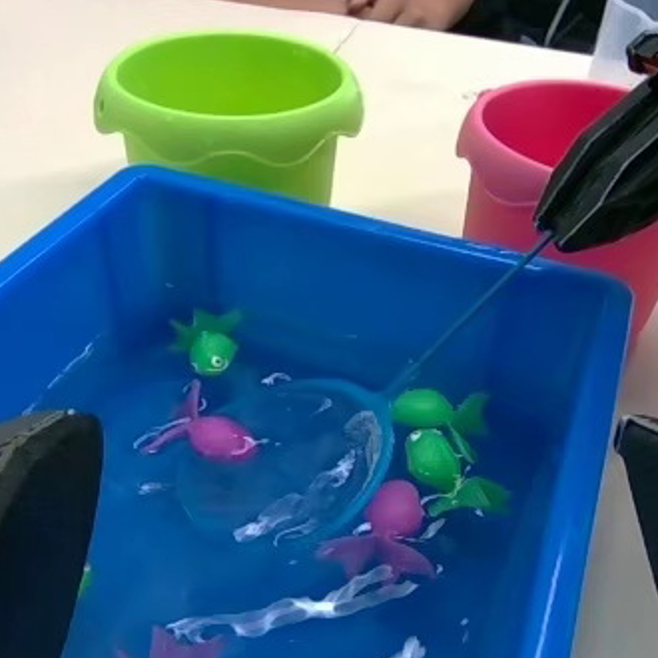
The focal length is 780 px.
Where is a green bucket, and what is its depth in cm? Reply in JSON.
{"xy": [276, 116], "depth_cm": 31.9}
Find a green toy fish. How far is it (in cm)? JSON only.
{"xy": [210, 343], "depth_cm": 30.7}
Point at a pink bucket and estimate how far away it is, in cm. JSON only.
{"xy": [521, 126], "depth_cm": 32.8}
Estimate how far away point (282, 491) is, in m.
0.257
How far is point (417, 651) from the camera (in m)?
0.216
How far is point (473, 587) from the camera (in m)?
0.230
